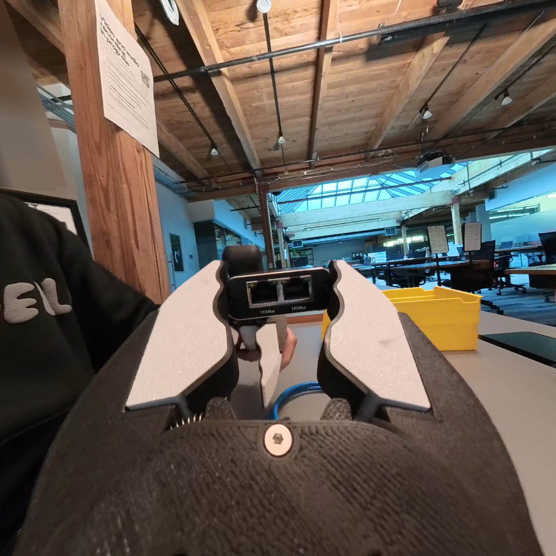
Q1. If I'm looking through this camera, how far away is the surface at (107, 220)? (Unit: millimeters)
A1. It's 821 mm away.

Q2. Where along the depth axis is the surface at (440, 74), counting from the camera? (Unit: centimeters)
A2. The surface at (440, 74) sits about 334.3 cm away.

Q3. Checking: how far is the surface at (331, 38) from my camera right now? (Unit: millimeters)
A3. Around 2330 mm.

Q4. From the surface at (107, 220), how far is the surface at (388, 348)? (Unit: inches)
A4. It's about 39.5 in.

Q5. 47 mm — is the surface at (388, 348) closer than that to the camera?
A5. Nope

